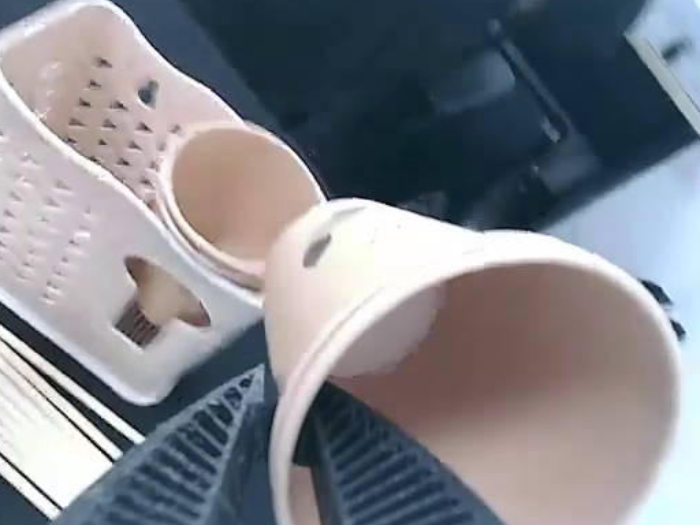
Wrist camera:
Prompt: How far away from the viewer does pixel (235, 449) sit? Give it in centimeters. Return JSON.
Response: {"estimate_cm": 10.3}

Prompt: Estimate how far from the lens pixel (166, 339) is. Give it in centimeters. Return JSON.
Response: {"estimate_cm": 31.2}

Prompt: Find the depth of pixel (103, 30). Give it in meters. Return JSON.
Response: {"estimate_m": 0.292}

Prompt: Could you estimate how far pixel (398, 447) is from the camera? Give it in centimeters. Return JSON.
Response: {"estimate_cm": 10.4}

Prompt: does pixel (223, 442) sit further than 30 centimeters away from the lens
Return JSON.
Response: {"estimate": false}

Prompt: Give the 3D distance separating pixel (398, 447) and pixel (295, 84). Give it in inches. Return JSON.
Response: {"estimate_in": 26.9}

